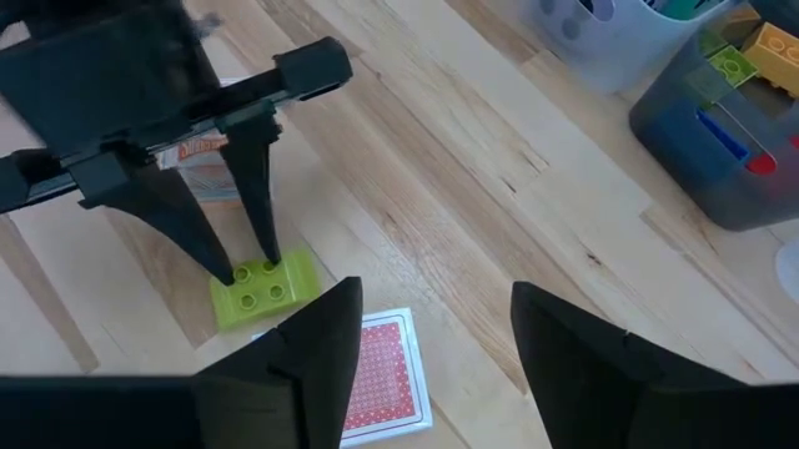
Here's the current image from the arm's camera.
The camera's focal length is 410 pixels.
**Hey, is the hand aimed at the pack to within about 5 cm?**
Nope

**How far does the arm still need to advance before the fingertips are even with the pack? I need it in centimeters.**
9.0 cm

